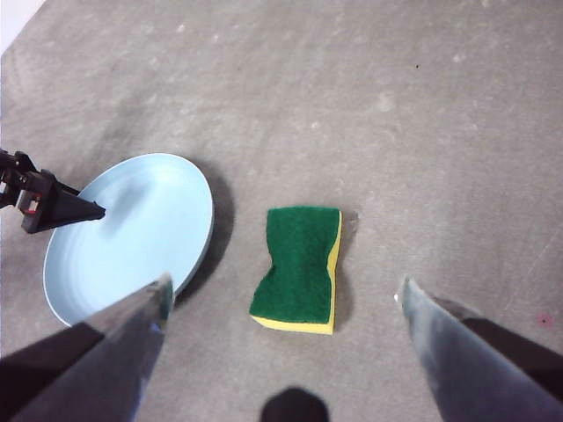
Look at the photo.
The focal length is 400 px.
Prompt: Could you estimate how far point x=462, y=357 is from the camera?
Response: 9.7cm

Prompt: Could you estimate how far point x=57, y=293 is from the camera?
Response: 41.2cm

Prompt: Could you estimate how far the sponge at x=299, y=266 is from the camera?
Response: 32.3cm

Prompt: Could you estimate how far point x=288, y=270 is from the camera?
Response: 32.7cm

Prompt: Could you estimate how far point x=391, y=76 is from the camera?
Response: 43.0cm

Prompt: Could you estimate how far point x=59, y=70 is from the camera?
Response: 68.4cm

